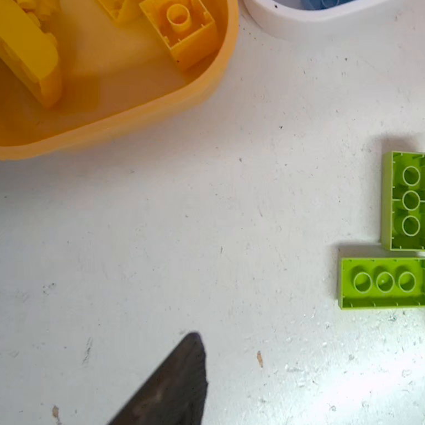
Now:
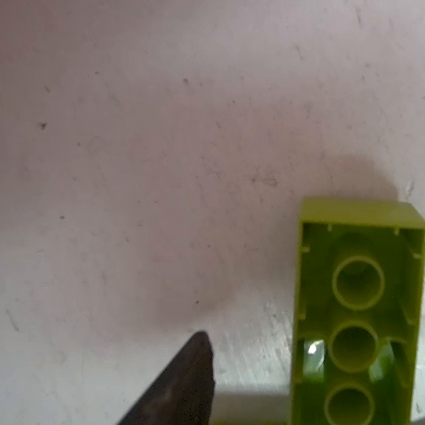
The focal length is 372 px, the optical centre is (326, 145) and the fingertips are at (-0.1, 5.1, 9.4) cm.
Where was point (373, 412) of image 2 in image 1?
[419, 227]
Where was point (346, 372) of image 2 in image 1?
[408, 211]
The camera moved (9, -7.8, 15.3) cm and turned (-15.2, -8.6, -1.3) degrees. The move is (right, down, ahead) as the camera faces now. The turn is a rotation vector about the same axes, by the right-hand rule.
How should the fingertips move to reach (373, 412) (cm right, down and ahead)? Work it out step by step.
Match in image 1: (419, 227)
Lens distortion: small
With the camera's turn undone = (419, 227) rotated by (15.2, 8.6, 1.3) degrees = (477, 131)
Disparity in y = 131 - 412 = -281 px
Pixels from centre = 131 - 145 = -14 px
Depth = (focal length · move down - pixels from centre · move ahead) / disparity = (372 · (-7.8) - (-14) · 15.3) / (-281) = (-2901.6 - (-214.2)) / (-281) = -2687.4 / (-281) = 9.6 cm
Right of the camera ≈ 1.2 cm
Down from the camera ≈ 6.4 cm
Offset = (right, down, depth) - fingertips = (1.2, 6.4, 9.6) - (-0.1, 5.1, 9.4) = (1.3, 1.3, 0.2) cm
Would the fingertips close on that exact spot? maybe
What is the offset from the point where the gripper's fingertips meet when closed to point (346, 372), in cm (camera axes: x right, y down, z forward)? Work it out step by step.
Match in image 1: (408, 211)
Lens distortion: small
With the camera's turn undone = (408, 211) rotated by (15.2, 8.6, 1.3) degrees = (467, 115)
Disparity in y = 115 - 372 = -257 px
Pixels from centre = 115 - 145 = -30 px
Depth = (focal length · move down - pixels from centre · move ahead) / disparity = (372 · (-7.8) - (-30) · 15.3) / (-257) = (-2901.6 - (-459)) / (-257) = -2442.6 / (-257) = 9.5 cm
Right of the camera ≈ 0.5 cm
Down from the camera ≈ 5.4 cm
Offset = (right, down, depth) - fingertips = (0.5, 5.4, 9.5) - (-0.1, 5.1, 9.4) = (0.6, 0.3, 0.1) cm
Would the fingertips close on that exact spot? yes
